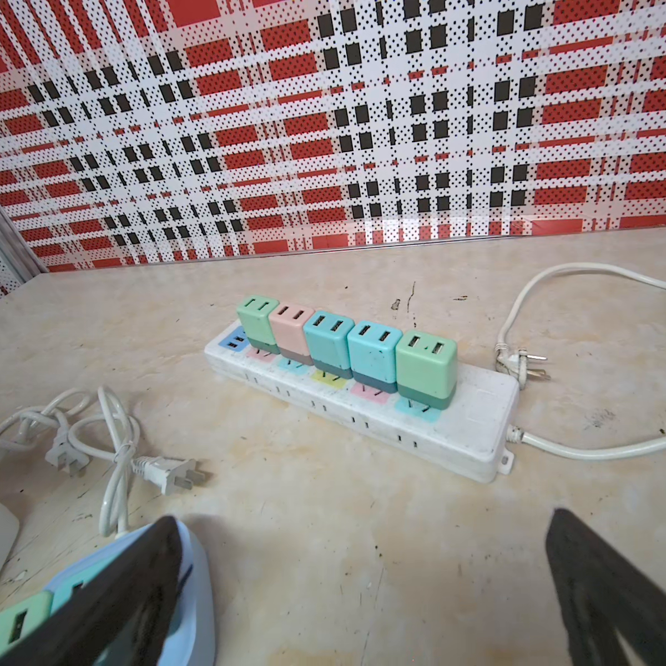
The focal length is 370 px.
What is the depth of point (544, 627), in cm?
19.7
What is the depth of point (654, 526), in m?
0.22
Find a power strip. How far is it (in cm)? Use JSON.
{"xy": [458, 435], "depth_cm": 25.9}
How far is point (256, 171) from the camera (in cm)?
61.5
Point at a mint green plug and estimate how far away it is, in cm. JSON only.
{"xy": [424, 352], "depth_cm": 26.0}
